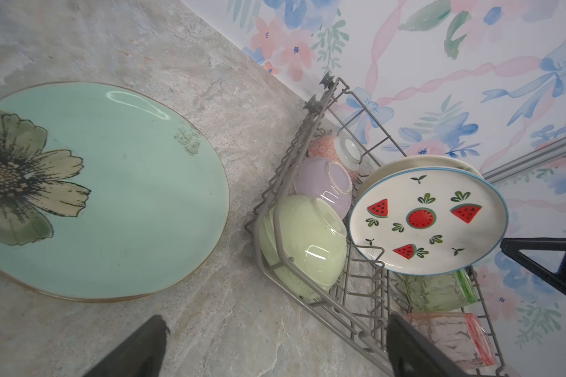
To move the flower motif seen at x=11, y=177 toward the frame edge it is already nearest, should the wrist yaw right or left?
Right.
Of the two sideways gaps around the flower motif, is the gap to the left border the larger one?
No.
